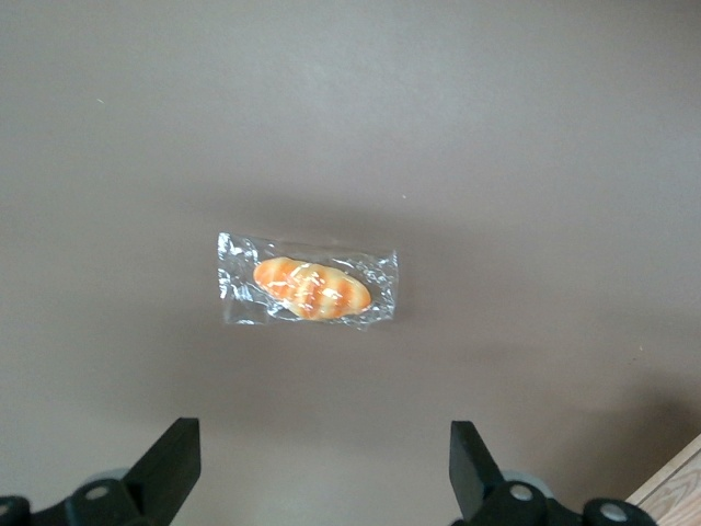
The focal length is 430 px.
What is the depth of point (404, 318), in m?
0.510
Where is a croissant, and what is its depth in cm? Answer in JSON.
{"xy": [314, 290], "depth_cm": 46.1}
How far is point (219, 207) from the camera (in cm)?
47.2
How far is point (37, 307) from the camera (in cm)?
50.6
